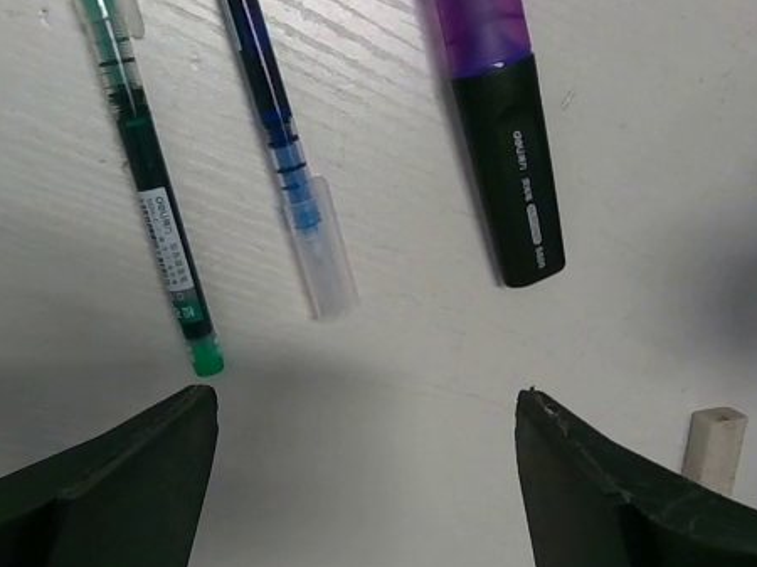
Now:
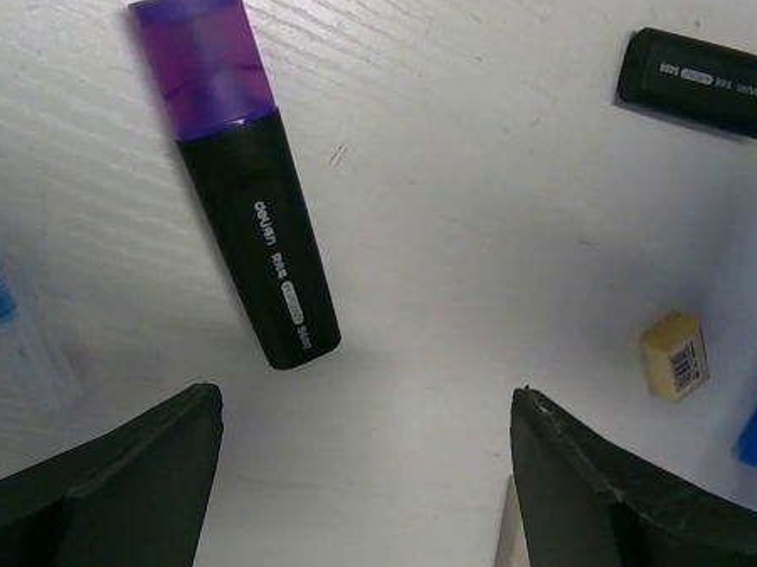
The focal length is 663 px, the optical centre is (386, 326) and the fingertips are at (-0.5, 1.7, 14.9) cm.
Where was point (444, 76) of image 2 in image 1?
[654, 32]
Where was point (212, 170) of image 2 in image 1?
[477, 105]
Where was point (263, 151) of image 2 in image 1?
[520, 88]
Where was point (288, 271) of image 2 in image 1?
[533, 195]
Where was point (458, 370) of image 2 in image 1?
[652, 303]
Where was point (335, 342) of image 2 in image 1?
[561, 265]
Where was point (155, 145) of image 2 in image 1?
[428, 87]
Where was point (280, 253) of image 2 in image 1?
[528, 178]
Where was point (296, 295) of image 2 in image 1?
[538, 217]
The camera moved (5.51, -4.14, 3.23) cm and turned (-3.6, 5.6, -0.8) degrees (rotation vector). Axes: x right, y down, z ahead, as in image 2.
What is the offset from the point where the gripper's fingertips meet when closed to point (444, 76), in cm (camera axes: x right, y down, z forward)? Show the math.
Match in image 1: (654, 32)
Lens distortion: small
With the camera's turn undone = (654, 32) rotated by (3.6, -5.6, 0.8) degrees = (592, -5)
Shift in x = 592 - 444 = 148 px
Pixels from centre = 592 - 386 = 206 px
Depth = (focal length * move right - pixels from centre * move ahead) / shift = (663 * 5.51 - 206 * 3.23) / 148 = (3653.13 - 665.38) / 148 = 2987.75 / 148 = 20.2 cm
Right of the camera = (x - centre x) * depth / focal length = (444 - 386) * 20.2 / 663 = 1.8 cm
Down from the camera = (y - centre y) * depth / focal length = (76 - 326) * 20.2 / 663 = -7.6 cm
From the fingertips = (right, down, depth) - fingertips = (1.8, -7.6, 20.2) - (-0.5, 1.7, 14.9) = (2.3, -9.3, 5.3) cm
Would closing now pinch that exact spot? no
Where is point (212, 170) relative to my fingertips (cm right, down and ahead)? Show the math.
Match in image 1: (477, 105)
Lens distortion: small
With the camera's turn undone = (477, 105) rotated by (3.6, -5.6, 0.8) degrees = (416, 61)
Shift in x = 416 - 212 = 204 px
Pixels from centre = 416 - 386 = 30 px
Depth = (focal length * move right - pixels from centre * move ahead) / shift = (663 * 5.51 - 30 * 3.23) / 204 = (3653.13 - 96.9) / 204 = 3556.23 / 204 = 17.4 cm
Right of the camera = (x - centre x) * depth / focal length = (212 - 386) * 17.4 / 663 = -4.6 cm
Down from the camera = (y - centre y) * depth / focal length = (170 - 326) * 17.4 / 663 = -4.1 cm
From the fingertips = (right, down, depth) - fingertips = (-4.6, -4.1, 17.4) - (-0.5, 1.7, 14.9) = (-4.1, -5.8, 2.5) cm
Would closing now pinch that exact spot? no
